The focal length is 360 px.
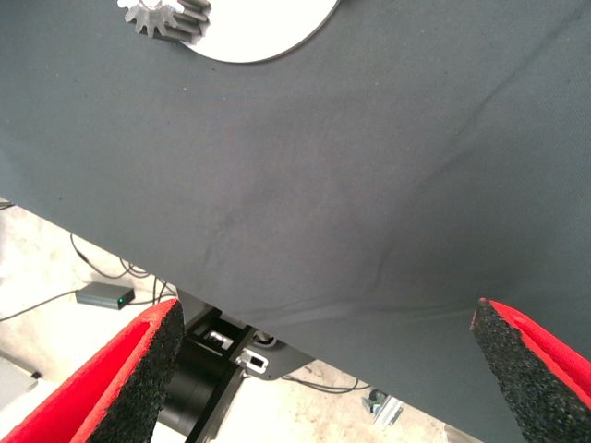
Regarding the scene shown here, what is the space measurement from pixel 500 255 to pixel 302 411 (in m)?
1.43

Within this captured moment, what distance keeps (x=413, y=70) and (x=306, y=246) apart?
126 millimetres

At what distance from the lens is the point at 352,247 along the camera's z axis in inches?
9.38

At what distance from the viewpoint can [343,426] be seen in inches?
55.39

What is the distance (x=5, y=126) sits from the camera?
0.904ft

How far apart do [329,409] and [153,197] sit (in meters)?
1.37

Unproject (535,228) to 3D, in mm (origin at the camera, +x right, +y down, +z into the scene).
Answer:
(139, 0, 206)

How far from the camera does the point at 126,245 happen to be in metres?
0.28

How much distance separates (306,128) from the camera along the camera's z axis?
219 mm

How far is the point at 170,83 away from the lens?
0.23m

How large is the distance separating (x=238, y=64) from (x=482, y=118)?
0.476 feet

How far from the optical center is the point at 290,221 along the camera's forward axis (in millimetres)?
243

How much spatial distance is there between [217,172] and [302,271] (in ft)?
0.30

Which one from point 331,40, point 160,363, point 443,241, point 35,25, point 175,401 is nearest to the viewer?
point 160,363

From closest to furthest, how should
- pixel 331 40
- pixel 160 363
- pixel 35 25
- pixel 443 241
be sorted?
1. pixel 160 363
2. pixel 331 40
3. pixel 443 241
4. pixel 35 25

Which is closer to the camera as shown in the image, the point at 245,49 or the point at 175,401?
the point at 245,49

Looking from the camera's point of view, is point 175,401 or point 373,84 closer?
point 373,84

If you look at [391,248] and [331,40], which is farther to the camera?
[391,248]

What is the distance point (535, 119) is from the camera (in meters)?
0.19

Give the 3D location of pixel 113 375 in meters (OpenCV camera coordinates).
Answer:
(-0.037, 0.030, 0.071)

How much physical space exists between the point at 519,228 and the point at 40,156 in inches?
13.57

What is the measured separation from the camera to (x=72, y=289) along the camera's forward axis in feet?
5.05

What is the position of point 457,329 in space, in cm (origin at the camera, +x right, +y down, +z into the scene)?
(10.7, 6.8, 23.7)
